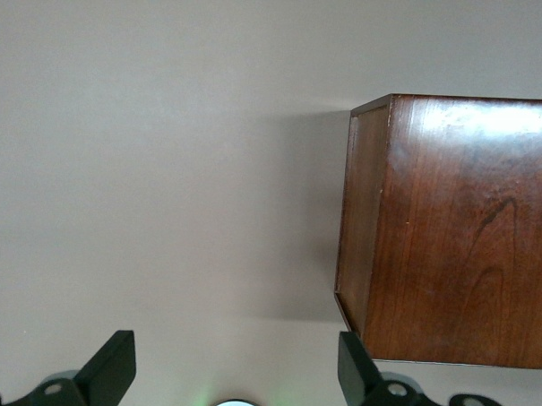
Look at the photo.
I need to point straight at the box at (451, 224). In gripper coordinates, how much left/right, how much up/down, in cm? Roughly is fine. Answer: 25 centimetres right, 3 centimetres up
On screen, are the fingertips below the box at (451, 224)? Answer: yes
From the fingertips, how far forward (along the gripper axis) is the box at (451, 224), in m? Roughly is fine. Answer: 0.27 metres
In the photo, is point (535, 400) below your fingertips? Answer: yes
